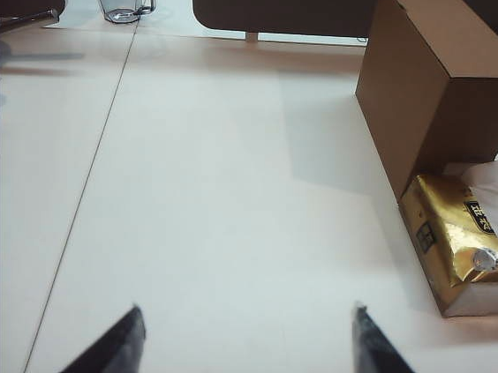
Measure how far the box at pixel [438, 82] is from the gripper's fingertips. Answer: about 0.35 meters
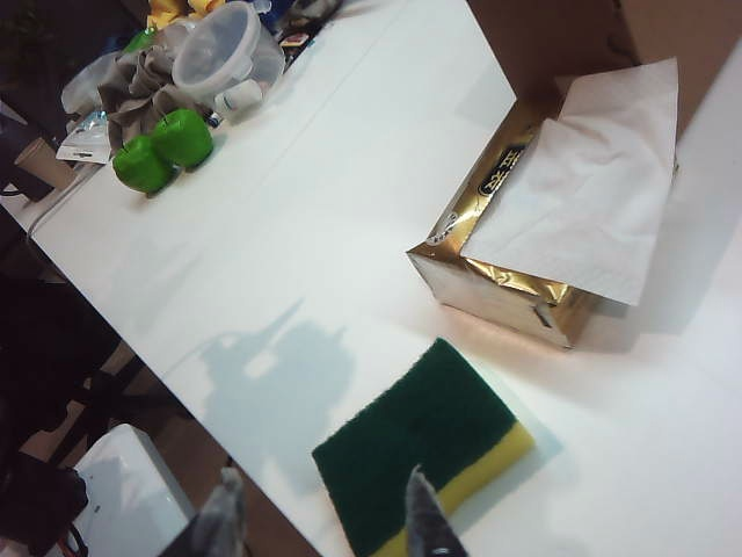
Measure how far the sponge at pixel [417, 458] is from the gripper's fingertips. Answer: about 0.18 meters
